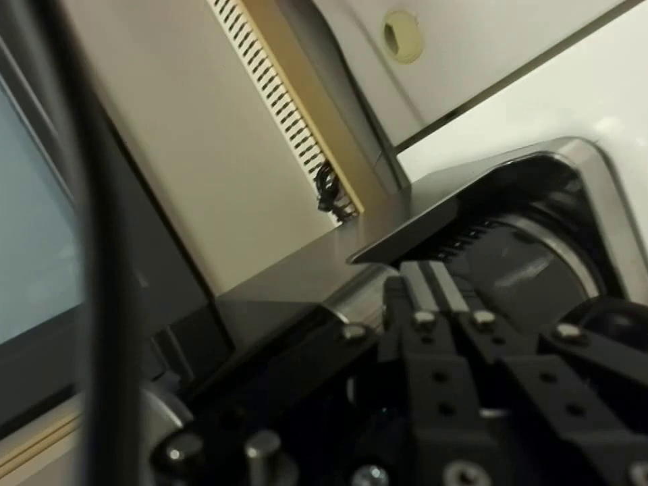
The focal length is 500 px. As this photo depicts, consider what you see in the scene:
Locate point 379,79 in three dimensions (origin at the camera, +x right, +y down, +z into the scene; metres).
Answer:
(0.071, -0.208, 0.632)

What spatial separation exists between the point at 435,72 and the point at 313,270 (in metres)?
0.340

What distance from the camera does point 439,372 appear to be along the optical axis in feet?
0.323

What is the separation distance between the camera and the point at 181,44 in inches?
25.27

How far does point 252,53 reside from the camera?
0.666m

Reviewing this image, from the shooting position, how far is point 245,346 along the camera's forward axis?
0.249 m

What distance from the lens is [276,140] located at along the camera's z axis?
693 millimetres

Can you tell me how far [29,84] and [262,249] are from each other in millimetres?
317

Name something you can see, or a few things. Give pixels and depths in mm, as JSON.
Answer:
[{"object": "carafe", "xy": [522, 270], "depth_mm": 347}]

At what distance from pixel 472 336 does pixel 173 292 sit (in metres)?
0.492

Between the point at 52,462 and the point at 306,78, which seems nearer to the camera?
the point at 52,462

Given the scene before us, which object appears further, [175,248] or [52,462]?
[175,248]

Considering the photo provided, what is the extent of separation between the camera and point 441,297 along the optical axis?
0.144 m

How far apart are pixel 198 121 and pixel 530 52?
39.3 centimetres

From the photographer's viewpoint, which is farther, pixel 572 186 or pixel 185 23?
pixel 185 23

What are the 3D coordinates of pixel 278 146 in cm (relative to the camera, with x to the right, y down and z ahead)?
(-6.3, -13.4, 69.2)

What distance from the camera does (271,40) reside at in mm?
645

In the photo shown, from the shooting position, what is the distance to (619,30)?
0.343 meters
